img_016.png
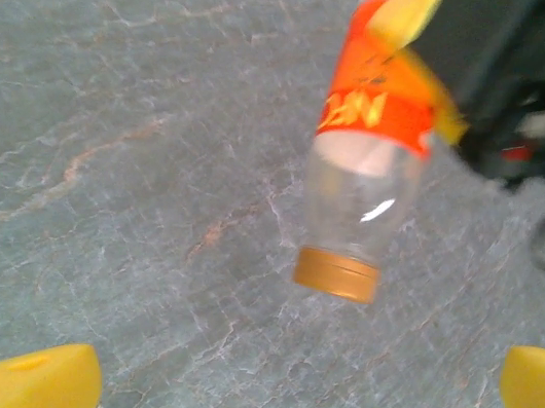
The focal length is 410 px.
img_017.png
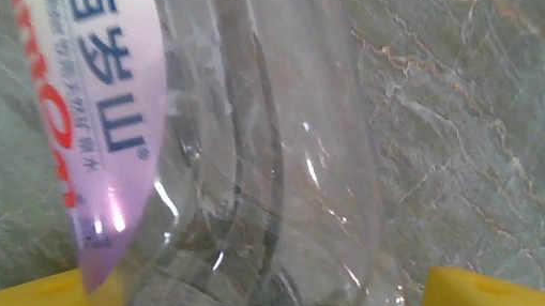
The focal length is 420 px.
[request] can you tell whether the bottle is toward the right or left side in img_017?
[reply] Left.
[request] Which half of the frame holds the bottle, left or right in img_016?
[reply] Right.
